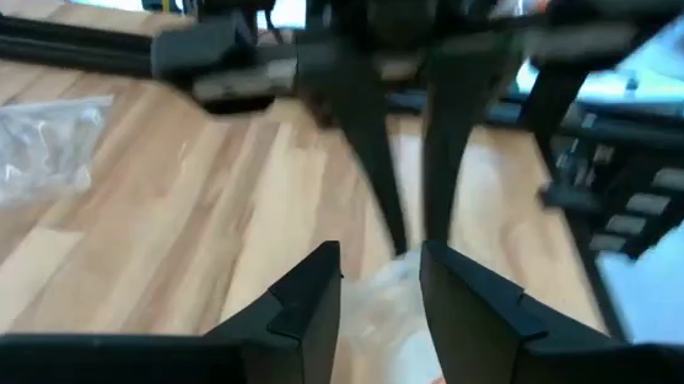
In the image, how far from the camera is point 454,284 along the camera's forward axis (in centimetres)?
7.8

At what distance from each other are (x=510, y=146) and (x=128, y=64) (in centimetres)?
45.2

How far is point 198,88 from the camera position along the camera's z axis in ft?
0.528

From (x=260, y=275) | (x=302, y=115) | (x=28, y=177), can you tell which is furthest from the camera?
(x=302, y=115)

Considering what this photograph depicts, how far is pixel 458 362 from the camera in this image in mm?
78

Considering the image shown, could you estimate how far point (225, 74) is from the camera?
0.161 m

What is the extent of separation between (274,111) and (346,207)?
6.32 inches

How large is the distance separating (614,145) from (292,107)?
372 mm

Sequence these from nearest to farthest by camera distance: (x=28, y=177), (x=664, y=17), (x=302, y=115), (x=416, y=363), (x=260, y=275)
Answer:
(x=664, y=17)
(x=416, y=363)
(x=260, y=275)
(x=28, y=177)
(x=302, y=115)

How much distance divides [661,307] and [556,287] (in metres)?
1.247

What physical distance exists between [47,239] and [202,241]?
0.119 m

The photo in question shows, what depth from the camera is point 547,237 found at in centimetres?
35.8

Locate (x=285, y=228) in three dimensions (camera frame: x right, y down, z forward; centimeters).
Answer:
(-4.8, 3.1, 33.6)

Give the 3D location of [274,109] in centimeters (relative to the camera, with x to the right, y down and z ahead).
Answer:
(-7.7, -9.3, 44.9)

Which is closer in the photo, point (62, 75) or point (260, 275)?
point (260, 275)

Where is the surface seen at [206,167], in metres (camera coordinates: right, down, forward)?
(-0.129, -0.023, 0.376)

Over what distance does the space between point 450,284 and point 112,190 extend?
1.135 feet

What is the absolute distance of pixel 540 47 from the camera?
0.153 metres

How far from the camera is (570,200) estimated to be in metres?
0.383

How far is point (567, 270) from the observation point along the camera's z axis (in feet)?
1.098

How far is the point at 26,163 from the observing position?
1.141 ft

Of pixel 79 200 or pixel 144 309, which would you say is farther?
pixel 79 200

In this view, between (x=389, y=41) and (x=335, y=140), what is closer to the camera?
(x=389, y=41)
